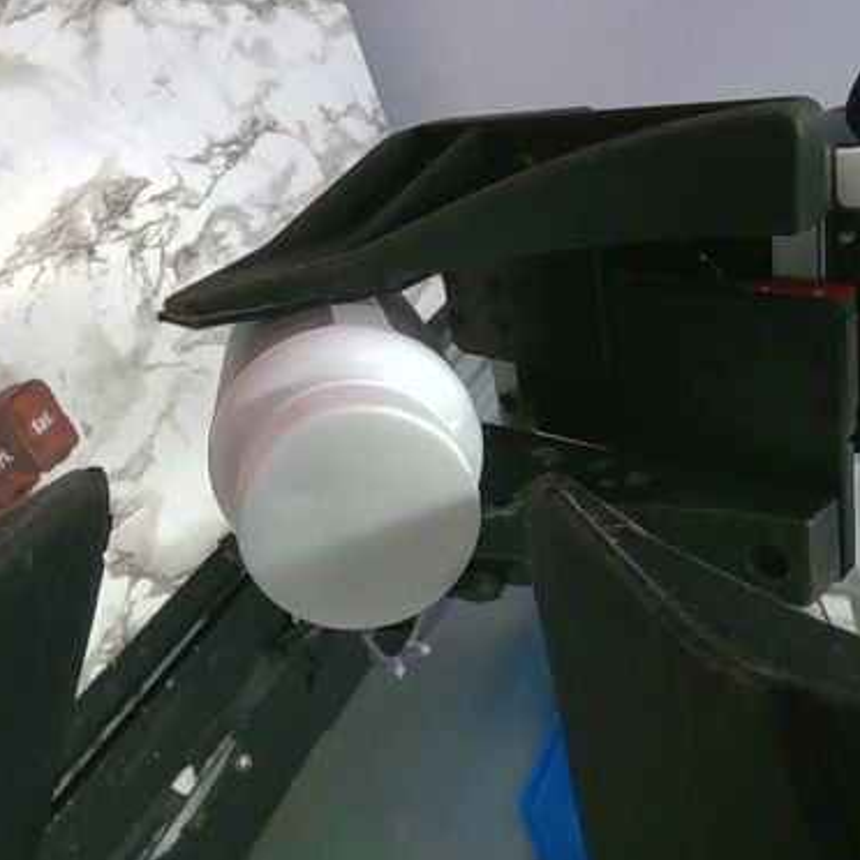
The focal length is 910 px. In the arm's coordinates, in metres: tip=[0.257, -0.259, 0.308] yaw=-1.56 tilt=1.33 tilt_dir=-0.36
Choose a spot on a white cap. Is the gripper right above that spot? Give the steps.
White cap: at (359, 493)
Going straight down, the gripper lands at: (314, 485)
Error right in the picture ≈ -0.002 m
Error up in the picture ≈ -0.002 m
Picture right, in the arm's axes = (cos(yaw), sin(yaw)) = (cos(-1.56), sin(-1.56)) = (0.011, -1.000)
Picture up, in the arm's axes = (-sin(yaw), cos(yaw)) = (1.000, 0.011)
Move = error right * picture right + error up * picture up = -0.002 * (0.011, -1.000) + (-0.002) * (1.000, 0.011) = (-0.002, 0.002) m
New position = tip + move = (0.257, -0.259) + (-0.002, 0.002) = (0.255, -0.257) m
Length of the move = sqrt((-0.002)^2 + 0.002^2) = 0.003 m
Lined up (within 0.02 m)? 0.003 < 0.02, so yes
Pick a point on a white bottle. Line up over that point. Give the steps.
White bottle: at (343, 442)
Going straight down, the gripper lands at: (314, 485)
Error right in the picture ≈ -0.007 m, after correcting for the viewing angle (in raw pixels, the point is right of the landing spot)
Error up in the picture ≈ 0.005 m
Picture right, in the arm's axes = (cos(yaw), sin(yaw)) = (cos(-1.56), sin(-1.56)) = (0.011, -1.000)
Picture up, in the arm's axes = (-sin(yaw), cos(yaw)) = (1.000, 0.011)
Move = error right * picture right + error up * picture up = -0.007 * (0.011, -1.000) + 0.005 * (1.000, 0.011) = (0.005, 0.007) m
New position = tip + move = (0.257, -0.259) + (0.005, 0.007) = (0.262, -0.252) m
Length of the move = sqrt(0.005^2 + 0.007^2) = 0.009 m
Lined up already (within 0.02 m)? 0.009 < 0.02, so yes
